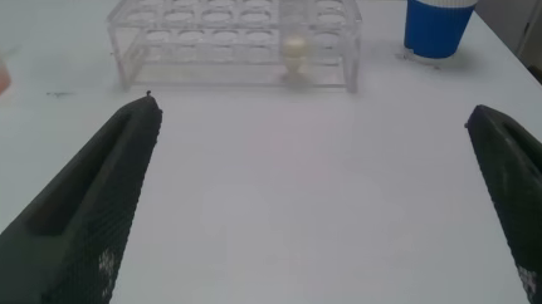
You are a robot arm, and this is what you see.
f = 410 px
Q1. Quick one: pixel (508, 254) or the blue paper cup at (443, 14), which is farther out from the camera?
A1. The blue paper cup at (443, 14)

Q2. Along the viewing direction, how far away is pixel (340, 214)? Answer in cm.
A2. Approx. 29.5 cm

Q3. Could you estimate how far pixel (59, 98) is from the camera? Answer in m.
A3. Approx. 0.407 m

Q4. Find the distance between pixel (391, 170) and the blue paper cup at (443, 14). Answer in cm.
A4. Approx. 18.9 cm

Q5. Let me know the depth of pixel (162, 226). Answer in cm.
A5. Approx. 29.0 cm

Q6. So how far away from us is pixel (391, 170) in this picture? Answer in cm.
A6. Approx. 32.6 cm

